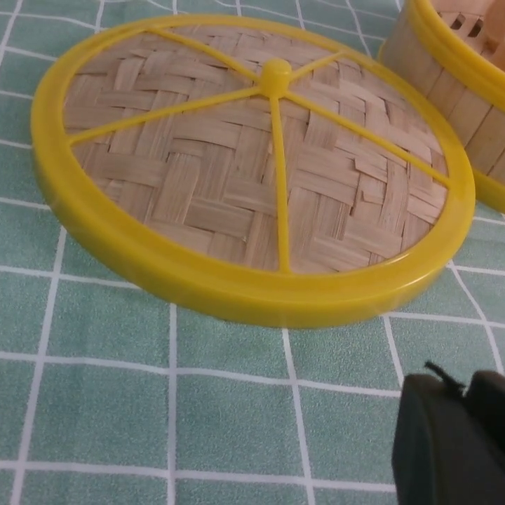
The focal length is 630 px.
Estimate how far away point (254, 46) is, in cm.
33.6
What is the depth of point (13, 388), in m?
0.209
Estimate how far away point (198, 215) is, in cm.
25.5
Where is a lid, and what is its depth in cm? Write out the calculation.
Position in the image: (251, 169)
Edges: (32, 105), (466, 235)
Span in the image = √((466 − 32)² + (235 − 105)²) = 453 px
Real span ≈ 20.5 cm
Depth = focal length × real span / span in the image = 630 × 20.5 / 453 = 28.5 cm
